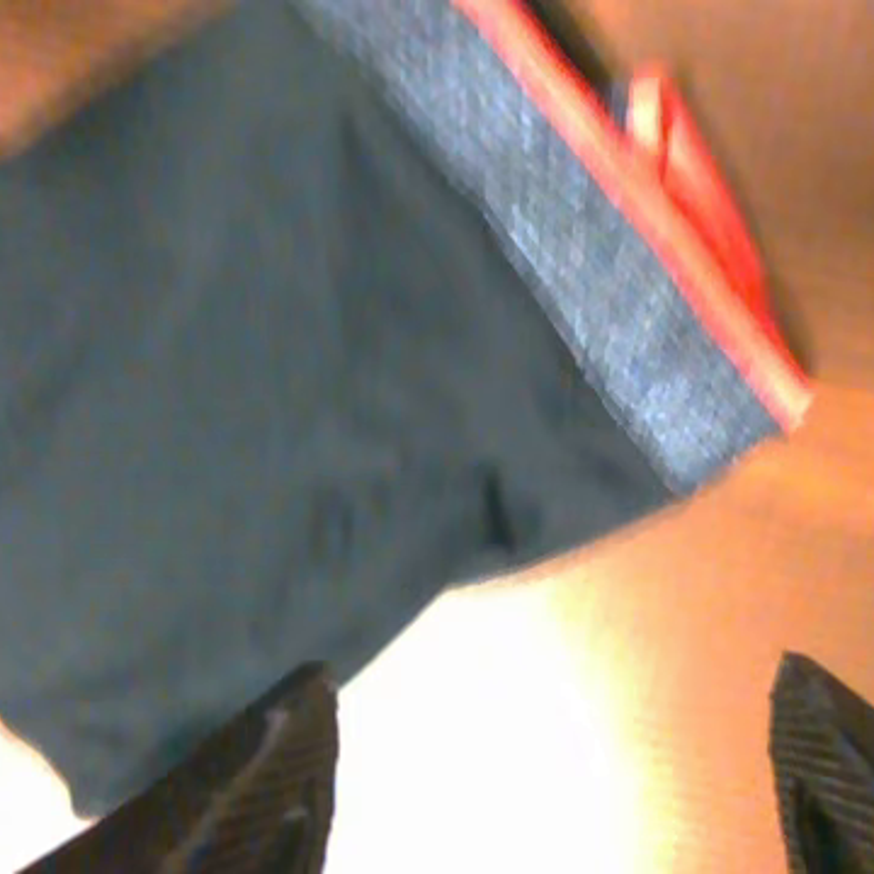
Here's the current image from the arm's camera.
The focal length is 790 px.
Relative to the jaws, the side-to-side position of the dark fabric at (212,401) is 4.5 inches left.
Moving straight along its axis, the tool tip reaches the level of the dark fabric at (212,401) after 6.7 inches.
